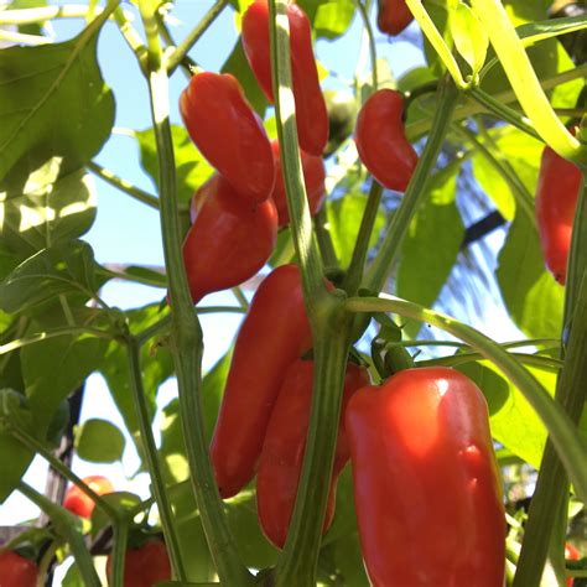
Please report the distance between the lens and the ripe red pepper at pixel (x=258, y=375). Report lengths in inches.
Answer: ~21.4 inches
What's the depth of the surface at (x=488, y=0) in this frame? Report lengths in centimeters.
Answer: ~41.7 centimeters
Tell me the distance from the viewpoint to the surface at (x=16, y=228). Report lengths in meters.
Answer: ~0.638 meters
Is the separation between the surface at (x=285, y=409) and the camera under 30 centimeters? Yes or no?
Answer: No
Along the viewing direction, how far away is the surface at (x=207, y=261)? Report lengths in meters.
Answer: ~0.572 meters
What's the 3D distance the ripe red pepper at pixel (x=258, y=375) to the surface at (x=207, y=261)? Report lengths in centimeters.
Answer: ~5.7 centimeters
